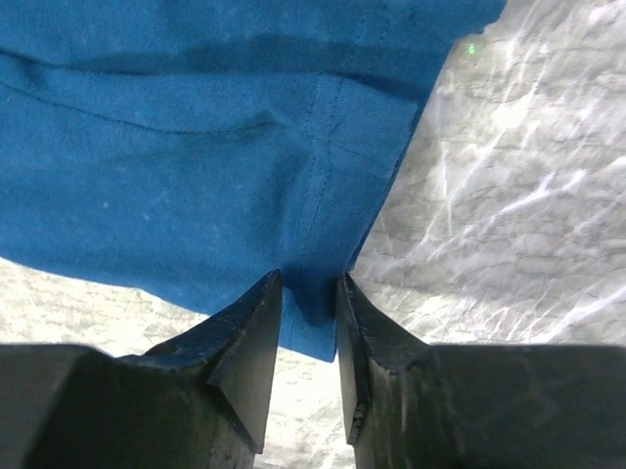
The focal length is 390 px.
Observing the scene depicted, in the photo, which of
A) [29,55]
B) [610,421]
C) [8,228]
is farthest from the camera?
[8,228]

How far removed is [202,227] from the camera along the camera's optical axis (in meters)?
0.154

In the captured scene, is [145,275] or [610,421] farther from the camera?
[145,275]

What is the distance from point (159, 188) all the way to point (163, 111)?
3.2 centimetres

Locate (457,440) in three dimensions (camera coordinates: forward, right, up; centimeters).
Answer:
(2.9, 1.0, -1.6)

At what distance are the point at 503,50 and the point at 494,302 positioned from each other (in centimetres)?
9.4

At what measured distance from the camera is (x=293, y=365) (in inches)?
7.75

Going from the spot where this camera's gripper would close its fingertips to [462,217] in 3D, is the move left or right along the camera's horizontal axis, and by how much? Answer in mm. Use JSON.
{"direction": "right", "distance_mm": 55}

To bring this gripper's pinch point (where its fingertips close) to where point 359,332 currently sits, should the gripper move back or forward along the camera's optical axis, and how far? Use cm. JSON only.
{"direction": "back", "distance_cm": 6.2}

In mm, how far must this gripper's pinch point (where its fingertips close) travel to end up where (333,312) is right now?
21

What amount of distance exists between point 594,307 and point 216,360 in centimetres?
14.6

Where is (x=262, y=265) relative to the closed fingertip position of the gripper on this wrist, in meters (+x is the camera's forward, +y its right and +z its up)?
(0.009, -0.019, 0.005)

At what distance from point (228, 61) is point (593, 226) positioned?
132 mm

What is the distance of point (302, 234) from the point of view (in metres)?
0.142

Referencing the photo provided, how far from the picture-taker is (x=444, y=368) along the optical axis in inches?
1.29

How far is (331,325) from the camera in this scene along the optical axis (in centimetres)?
16.4

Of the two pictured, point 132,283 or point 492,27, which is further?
point 132,283

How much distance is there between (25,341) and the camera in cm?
23.0

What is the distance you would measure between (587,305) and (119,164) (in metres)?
0.187

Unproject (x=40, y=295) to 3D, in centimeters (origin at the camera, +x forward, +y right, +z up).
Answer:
(20.3, -14.9, -3.4)

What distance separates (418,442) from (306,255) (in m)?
0.111

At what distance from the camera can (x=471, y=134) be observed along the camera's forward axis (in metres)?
0.120

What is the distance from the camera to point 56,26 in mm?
123

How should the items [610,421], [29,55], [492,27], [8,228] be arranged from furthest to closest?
1. [8,228]
2. [29,55]
3. [492,27]
4. [610,421]

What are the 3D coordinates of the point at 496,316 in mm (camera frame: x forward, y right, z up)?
(157, 72, -34)

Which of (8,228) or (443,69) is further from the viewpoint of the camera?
(8,228)

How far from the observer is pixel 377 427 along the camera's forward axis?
57mm
